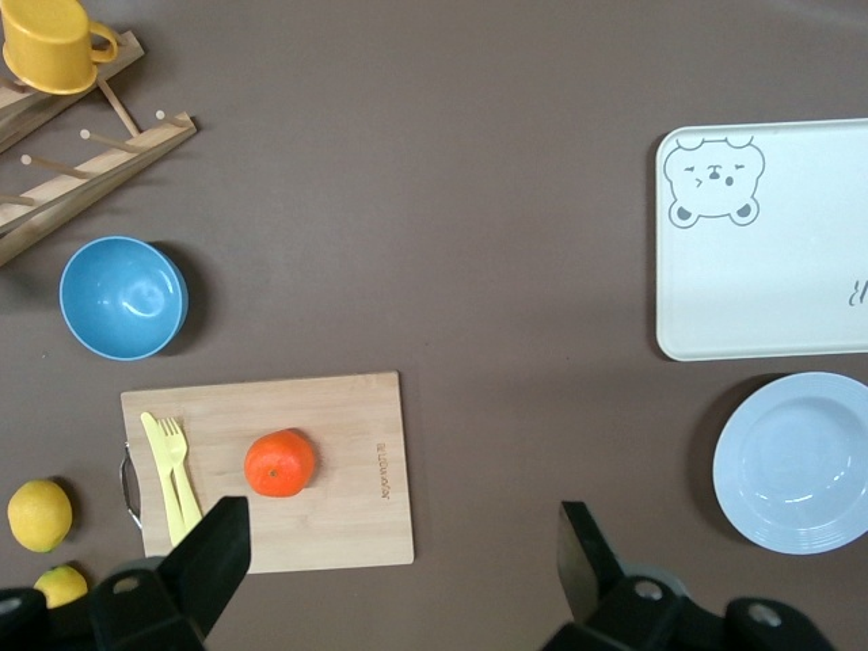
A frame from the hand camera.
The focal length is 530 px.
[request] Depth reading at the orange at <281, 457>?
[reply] 0.570 metres
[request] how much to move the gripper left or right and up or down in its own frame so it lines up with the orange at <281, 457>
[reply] Left by 0.161 metres and down by 0.110 metres
